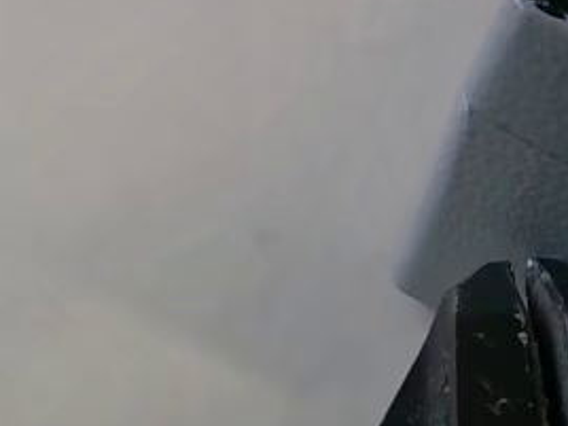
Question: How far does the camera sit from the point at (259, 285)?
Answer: It's about 12.0 centimeters away.

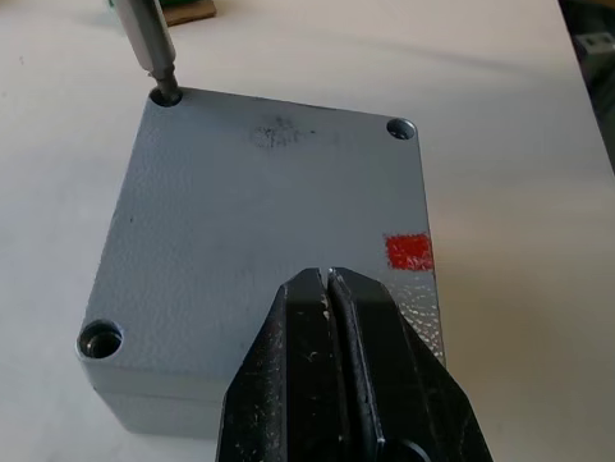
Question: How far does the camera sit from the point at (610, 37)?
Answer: It's about 120.6 centimeters away.

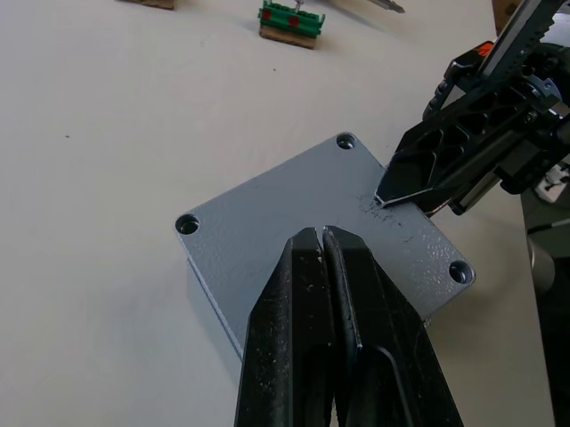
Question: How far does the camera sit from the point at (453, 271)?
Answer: It's about 11.9 centimeters away.

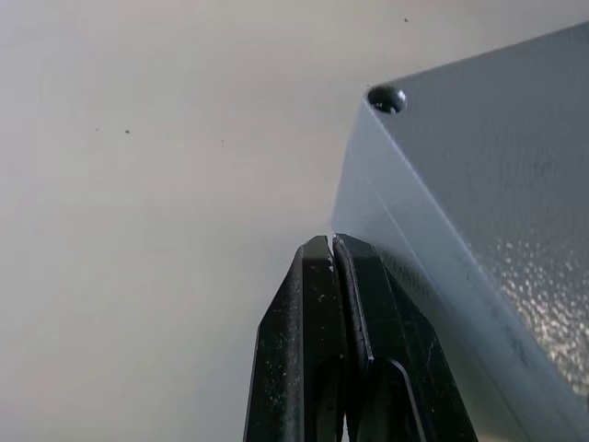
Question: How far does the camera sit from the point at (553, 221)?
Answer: It's about 6.2 centimeters away.

